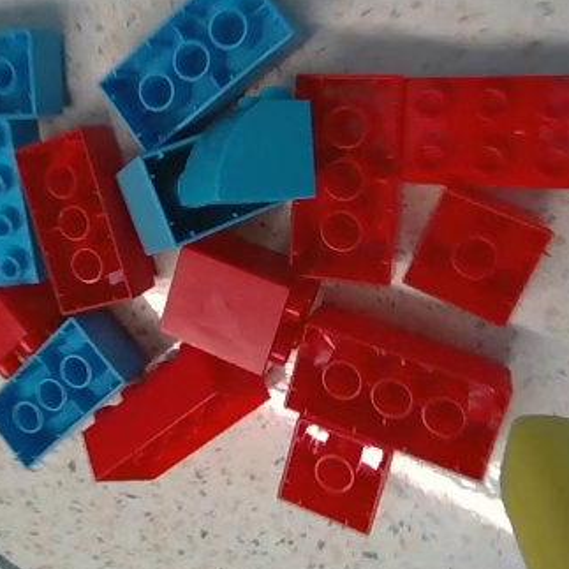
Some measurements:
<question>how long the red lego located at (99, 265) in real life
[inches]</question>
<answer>Somewhere around 2.5 inches.</answer>
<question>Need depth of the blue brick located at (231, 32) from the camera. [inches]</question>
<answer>8.8 inches from the camera.</answer>
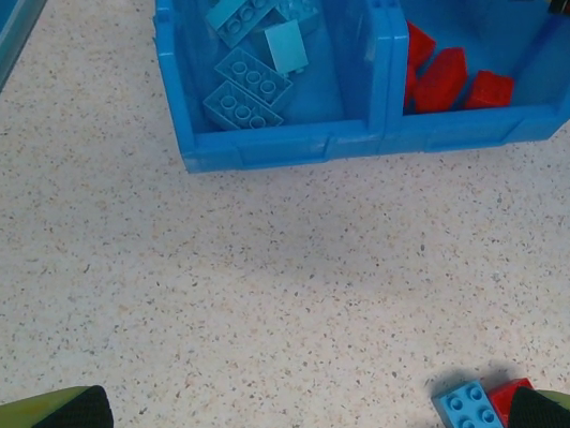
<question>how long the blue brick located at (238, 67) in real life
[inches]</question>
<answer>Somewhere around 2.7 inches.</answer>
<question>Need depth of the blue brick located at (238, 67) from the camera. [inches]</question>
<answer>14.3 inches from the camera.</answer>
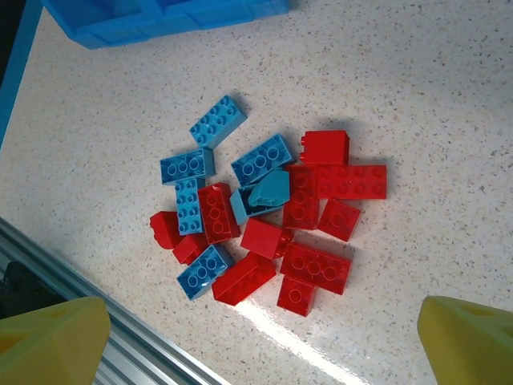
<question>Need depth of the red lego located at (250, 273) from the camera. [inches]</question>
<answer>12.4 inches from the camera.</answer>
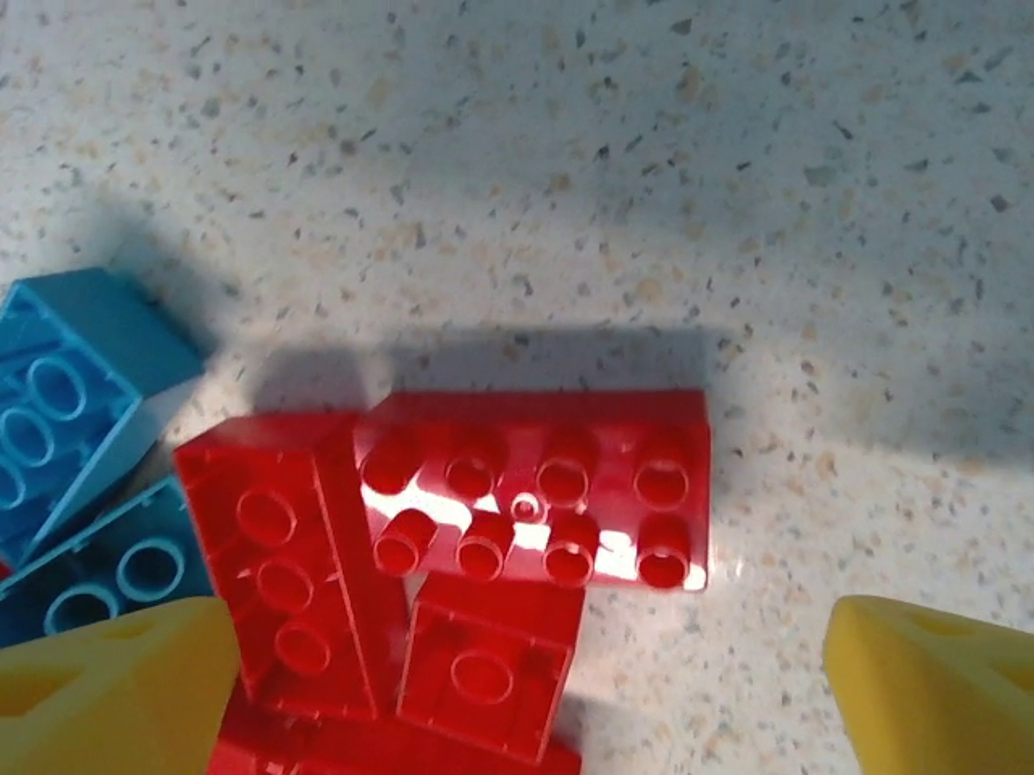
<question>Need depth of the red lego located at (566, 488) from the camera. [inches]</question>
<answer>4.2 inches from the camera.</answer>
